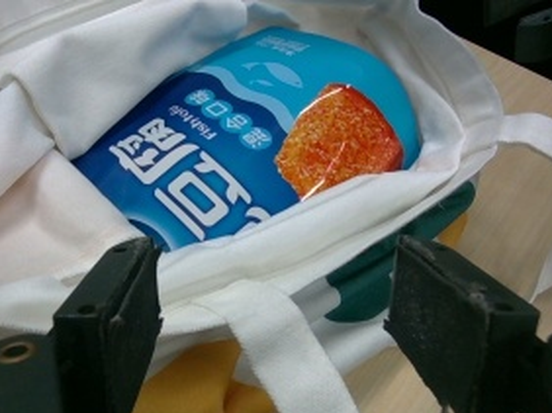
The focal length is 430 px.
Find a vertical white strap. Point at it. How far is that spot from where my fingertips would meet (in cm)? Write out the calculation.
Where the fingertips would meet: at (279, 263), depth ≈ 11.4 cm
Vertical white strap: at (296, 372), depth ≈ 13.0 cm
Ahead = object depth − fingertip depth = 13.0 − 11.4 = 1.6 cm
Right of the fingertips ≈ 0.7 cm
Down from the fingertips ≈ 3.5 cm
Distance = √(ahead² + right² + down²) = √(1.6² + 0.7² + 3.5²) = 3.9 cm
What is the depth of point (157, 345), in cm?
15.4
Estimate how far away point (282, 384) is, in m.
0.128
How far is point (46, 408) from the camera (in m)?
0.055
